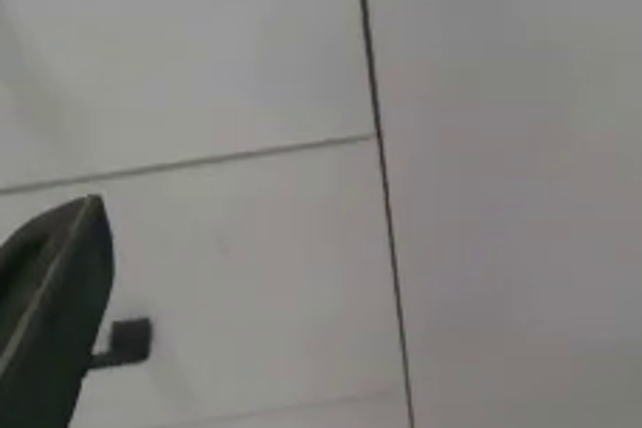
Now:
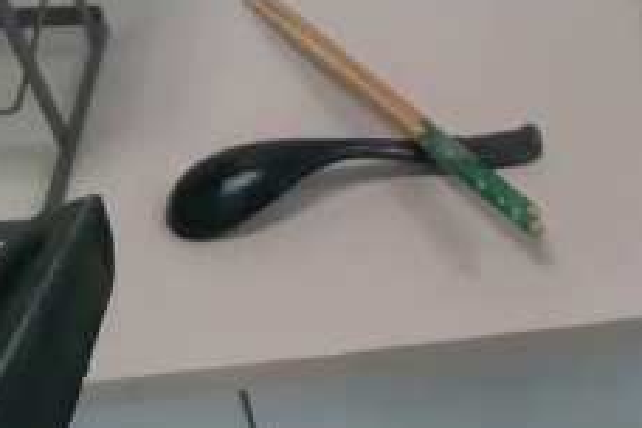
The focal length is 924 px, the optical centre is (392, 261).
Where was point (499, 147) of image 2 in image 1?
out of view
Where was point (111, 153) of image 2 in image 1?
out of view
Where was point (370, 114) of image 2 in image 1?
out of view
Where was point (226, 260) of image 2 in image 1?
out of view
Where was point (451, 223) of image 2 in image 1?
out of view
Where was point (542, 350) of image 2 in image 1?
out of view
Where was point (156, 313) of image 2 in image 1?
out of view
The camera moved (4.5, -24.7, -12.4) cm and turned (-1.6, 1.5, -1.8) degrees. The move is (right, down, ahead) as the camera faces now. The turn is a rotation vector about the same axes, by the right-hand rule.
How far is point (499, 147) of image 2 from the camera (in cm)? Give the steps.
Same point in image 1: out of view, so can't triangulate
Depth ≈ 40.2 cm
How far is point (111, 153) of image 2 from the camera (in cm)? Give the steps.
Same point in image 1: out of view, so can't triangulate
Depth ≈ 41.6 cm
